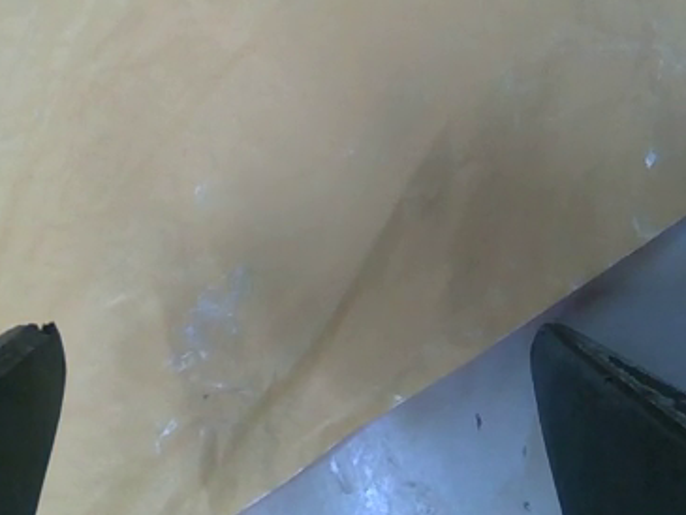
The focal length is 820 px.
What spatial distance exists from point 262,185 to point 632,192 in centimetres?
8.0

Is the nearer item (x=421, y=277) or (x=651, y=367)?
(x=651, y=367)

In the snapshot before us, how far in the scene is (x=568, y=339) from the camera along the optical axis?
13.8cm

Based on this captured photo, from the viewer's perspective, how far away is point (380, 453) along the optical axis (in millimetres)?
172

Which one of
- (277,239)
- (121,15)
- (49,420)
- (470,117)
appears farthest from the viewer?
(121,15)

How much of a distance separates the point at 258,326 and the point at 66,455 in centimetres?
7.4

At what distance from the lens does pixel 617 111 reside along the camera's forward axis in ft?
0.482

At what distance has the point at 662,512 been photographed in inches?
3.88

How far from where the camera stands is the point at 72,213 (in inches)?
8.37

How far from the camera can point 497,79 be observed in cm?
15.7

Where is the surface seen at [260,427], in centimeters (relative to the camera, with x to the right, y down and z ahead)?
(-1.9, 3.9, 18.6)

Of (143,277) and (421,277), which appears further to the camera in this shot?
(143,277)

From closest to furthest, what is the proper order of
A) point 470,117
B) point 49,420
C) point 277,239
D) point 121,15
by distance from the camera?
point 49,420 < point 470,117 < point 277,239 < point 121,15

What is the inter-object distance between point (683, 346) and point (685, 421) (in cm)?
4.8

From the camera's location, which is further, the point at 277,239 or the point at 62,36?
the point at 62,36

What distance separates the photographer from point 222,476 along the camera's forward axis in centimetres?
19.2

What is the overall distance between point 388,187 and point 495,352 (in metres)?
0.040

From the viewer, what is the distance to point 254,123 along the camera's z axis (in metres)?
0.184

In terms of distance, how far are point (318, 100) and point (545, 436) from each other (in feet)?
0.273

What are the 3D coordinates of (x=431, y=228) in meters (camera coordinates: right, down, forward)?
(0.018, -0.006, 0.165)

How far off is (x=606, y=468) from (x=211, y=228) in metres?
0.107

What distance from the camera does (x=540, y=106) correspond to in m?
0.153

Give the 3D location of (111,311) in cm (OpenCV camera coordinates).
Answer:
(-5.9, 1.4, 20.7)
